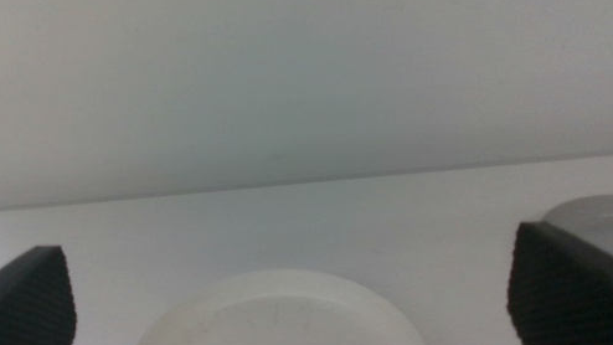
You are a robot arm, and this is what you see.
- claw tip to the cream-white bowl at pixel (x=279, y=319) distance: 11.9 inches
